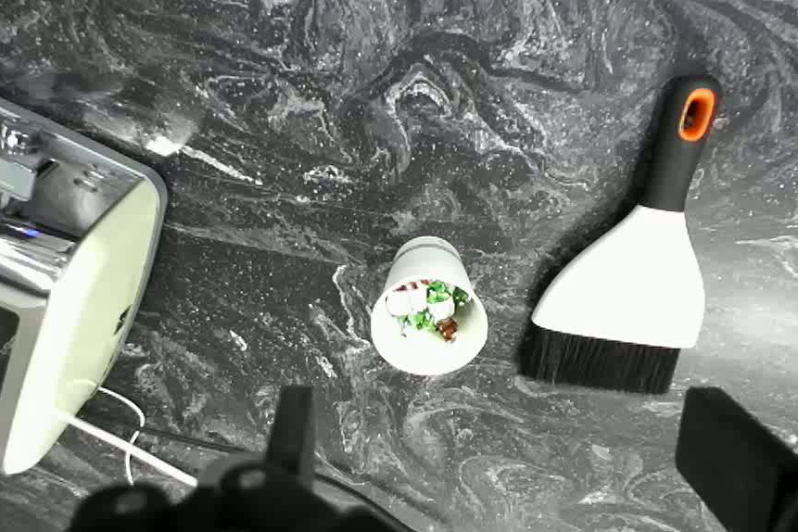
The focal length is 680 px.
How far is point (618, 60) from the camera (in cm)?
51.9
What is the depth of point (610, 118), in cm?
54.1
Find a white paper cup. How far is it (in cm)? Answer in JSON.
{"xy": [422, 355], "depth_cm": 56.8}
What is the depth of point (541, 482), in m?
0.734
